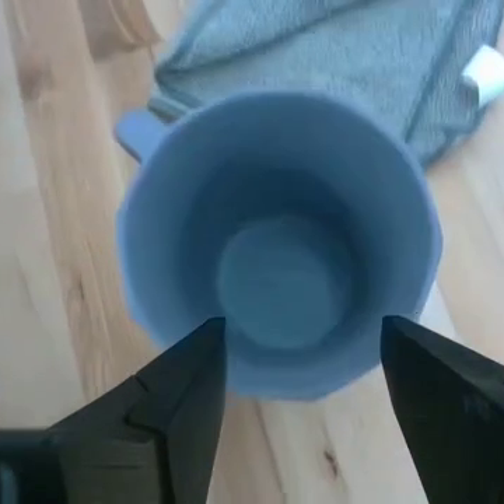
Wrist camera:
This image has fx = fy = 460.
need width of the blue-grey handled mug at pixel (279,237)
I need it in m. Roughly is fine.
0.09 meters, roughly.
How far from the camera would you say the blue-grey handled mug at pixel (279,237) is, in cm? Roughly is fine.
It's about 19 centimeters away.
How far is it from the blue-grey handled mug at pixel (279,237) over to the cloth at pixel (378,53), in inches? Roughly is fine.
Roughly 4 inches in a straight line.
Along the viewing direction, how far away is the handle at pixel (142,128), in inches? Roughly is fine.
It's roughly 6 inches from the lens.
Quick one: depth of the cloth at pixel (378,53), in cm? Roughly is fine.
About 23 centimeters.
